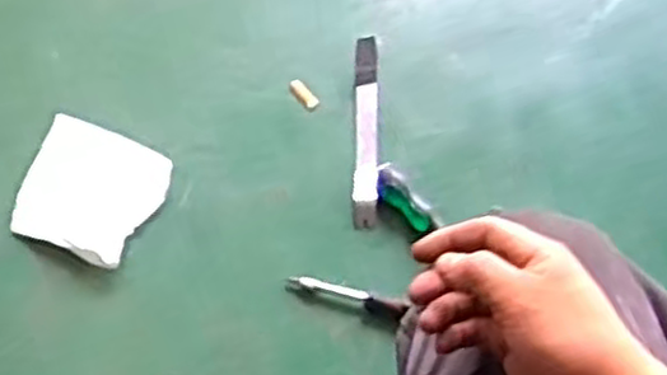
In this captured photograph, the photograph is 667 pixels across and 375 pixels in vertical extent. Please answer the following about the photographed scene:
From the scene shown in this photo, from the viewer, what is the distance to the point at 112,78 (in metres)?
1.072

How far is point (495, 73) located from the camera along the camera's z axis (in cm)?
105.7

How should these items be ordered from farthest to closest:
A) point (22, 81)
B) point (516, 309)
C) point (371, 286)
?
point (22, 81), point (371, 286), point (516, 309)

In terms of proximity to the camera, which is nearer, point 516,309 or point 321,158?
point 516,309

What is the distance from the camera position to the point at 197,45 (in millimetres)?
1092

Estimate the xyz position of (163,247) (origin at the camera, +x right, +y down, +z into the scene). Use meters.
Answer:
(-0.178, 0.064, 0.990)

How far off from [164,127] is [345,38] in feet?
0.752

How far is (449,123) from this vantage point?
3.500ft

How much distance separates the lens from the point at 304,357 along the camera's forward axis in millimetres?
970

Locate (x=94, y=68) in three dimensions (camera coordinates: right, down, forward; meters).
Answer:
(-0.263, -0.130, 1.073)

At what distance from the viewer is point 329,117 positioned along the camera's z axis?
41.40 inches

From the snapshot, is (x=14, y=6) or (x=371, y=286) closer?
(x=371, y=286)

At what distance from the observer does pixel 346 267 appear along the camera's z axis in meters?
0.972

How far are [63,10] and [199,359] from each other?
0.430m

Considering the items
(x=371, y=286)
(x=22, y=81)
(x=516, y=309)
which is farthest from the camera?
(x=22, y=81)

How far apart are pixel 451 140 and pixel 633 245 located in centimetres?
23.5

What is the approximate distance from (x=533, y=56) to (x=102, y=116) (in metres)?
0.482

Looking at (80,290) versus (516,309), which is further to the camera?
(80,290)

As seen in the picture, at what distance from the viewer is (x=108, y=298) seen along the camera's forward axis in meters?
0.970

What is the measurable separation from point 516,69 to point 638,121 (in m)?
0.147

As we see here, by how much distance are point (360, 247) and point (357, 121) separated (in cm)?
15.4

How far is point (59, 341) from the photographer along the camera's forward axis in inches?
37.63

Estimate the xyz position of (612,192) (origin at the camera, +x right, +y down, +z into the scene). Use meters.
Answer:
(0.303, 0.006, 0.996)
